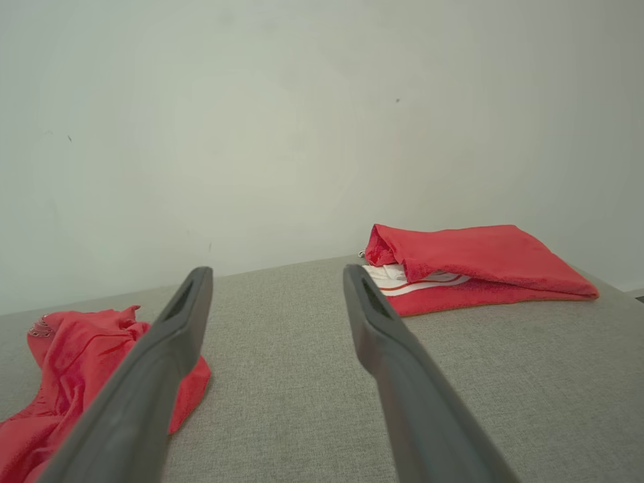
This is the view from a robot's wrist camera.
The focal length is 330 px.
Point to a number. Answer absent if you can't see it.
absent

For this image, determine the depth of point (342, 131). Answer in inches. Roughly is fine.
about 23in

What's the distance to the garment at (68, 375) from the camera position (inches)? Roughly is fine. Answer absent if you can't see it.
about 8in

